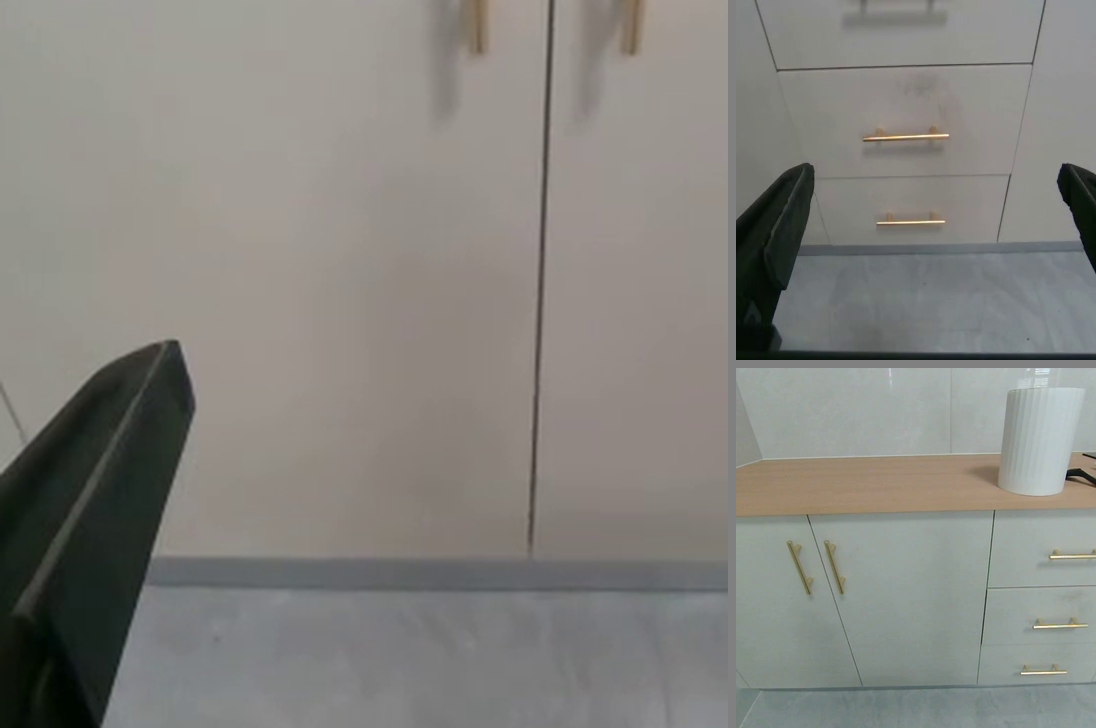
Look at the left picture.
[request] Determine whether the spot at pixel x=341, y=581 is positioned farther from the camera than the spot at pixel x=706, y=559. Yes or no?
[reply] yes
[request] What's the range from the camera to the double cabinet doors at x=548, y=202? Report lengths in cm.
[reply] 55.9 cm
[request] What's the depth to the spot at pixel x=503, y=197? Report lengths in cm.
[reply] 56.0 cm
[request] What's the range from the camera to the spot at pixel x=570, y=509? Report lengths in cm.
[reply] 73.0 cm
